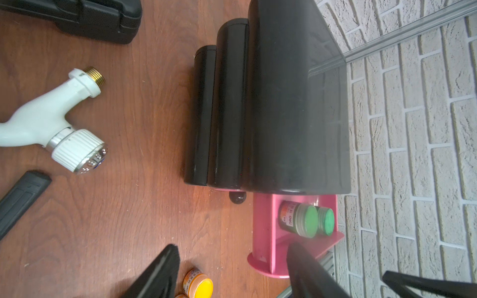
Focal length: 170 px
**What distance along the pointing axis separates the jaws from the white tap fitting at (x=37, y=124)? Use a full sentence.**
Looking down the gripper's axis, the fingertips are behind the white tap fitting at (x=37, y=124) by 0.078 meters.

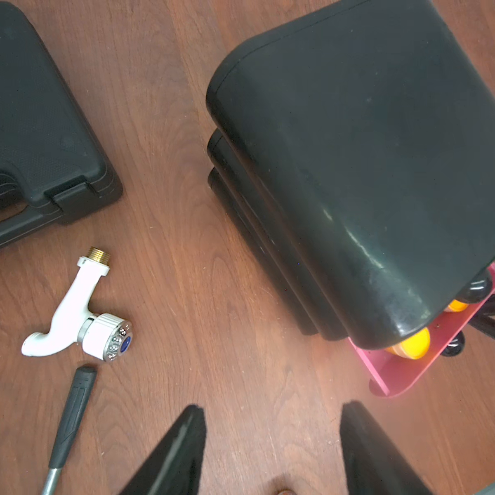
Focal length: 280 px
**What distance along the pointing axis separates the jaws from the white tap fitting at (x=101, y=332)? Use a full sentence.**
Looking down the gripper's axis, the fingertips are behind the white tap fitting at (x=101, y=332) by 0.133 meters.

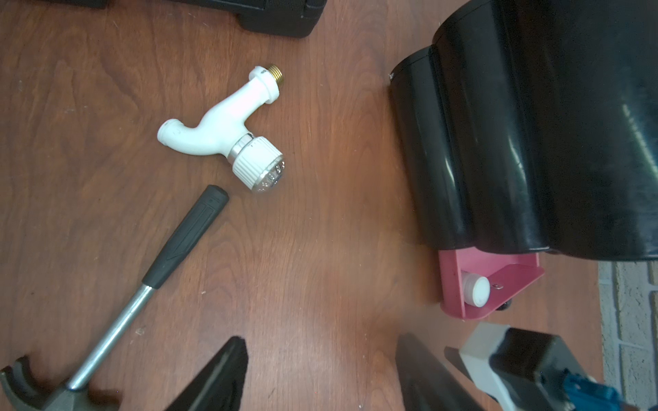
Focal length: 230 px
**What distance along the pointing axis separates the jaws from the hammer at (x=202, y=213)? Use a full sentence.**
Looking down the gripper's axis, the fingertips are behind the hammer at (x=202, y=213) by 0.093 meters.

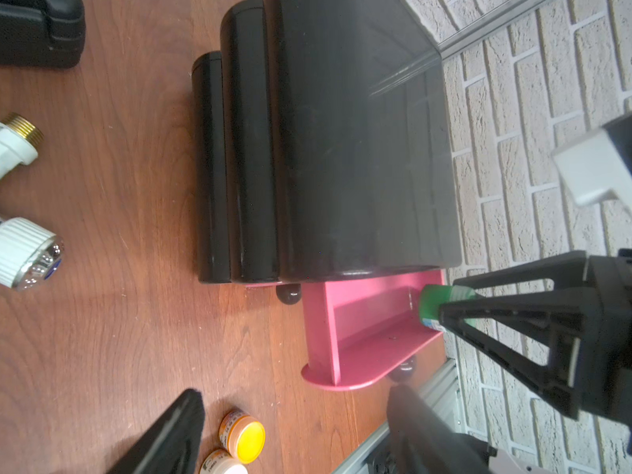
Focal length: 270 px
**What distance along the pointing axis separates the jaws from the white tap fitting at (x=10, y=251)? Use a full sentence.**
Looking down the gripper's axis, the fingertips are behind the white tap fitting at (x=10, y=251) by 0.072 meters.

